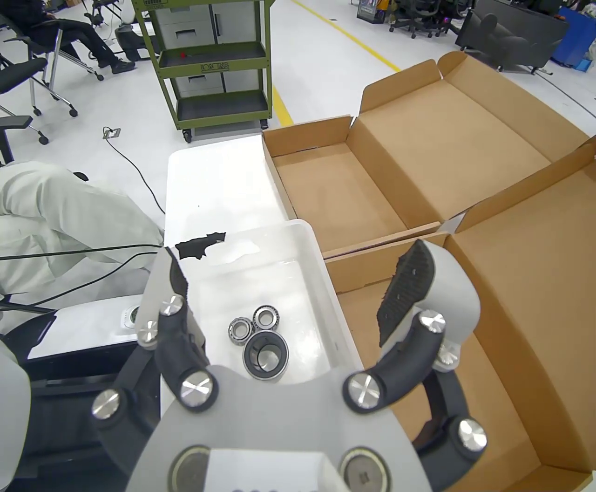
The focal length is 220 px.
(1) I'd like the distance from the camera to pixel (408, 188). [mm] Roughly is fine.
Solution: 383 millimeters
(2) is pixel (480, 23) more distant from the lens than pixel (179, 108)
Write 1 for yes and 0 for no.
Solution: 1
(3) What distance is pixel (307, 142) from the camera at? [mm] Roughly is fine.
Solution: 508 millimeters
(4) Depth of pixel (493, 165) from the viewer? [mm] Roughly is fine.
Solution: 343 millimeters
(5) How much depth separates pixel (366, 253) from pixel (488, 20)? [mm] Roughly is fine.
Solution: 1645 millimeters
